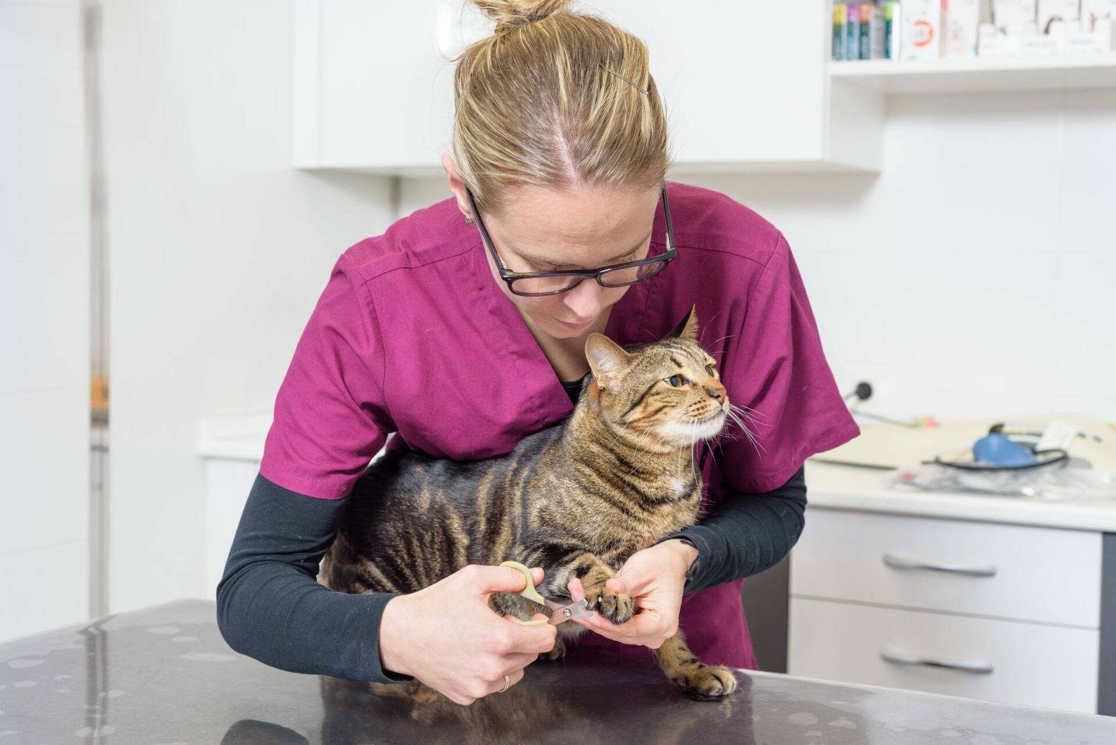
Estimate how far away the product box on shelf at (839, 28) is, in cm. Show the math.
Edges: (840, 3), (837, 61)
Physical span ~ 11.7 cm
Span in pixels = sqrt((840 - 837)**2 + (61 - 3)**2) = 58 px
Focal length ~ 1050 px
Depth = focal length * physical span / span in pixels = 1050 * 11.7 / 58 = 211.8 cm
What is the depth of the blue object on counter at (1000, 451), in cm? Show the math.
Edges: (972, 454), (1037, 460)
Physical span ~ 11.7 cm
Span in pixels = sqrt((1037 - 972)**2 + (460 - 454)**2) = 65 px
Depth = focal length * physical span / span in pixels = 1050 * 11.7 / 65 = 189.0 cm
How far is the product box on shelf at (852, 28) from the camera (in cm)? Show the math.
Edges: (853, 3), (852, 60)
Physical span ~ 11.6 cm
Span in pixels = sqrt((853 - 852)**2 + (60 - 3)**2) = 57 px
Depth = focal length * physical span / span in pixels = 1050 * 11.6 / 57 = 213.7 cm
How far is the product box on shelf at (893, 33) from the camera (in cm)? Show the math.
Edges: (892, 0), (893, 59)
Physical span ~ 12.2 cm
Span in pixels = sqrt((893 - 892)**2 + (59 - 0)**2) = 59 px
Depth = focal length * physical span / span in pixels = 1050 * 12.2 / 59 = 217.1 cm
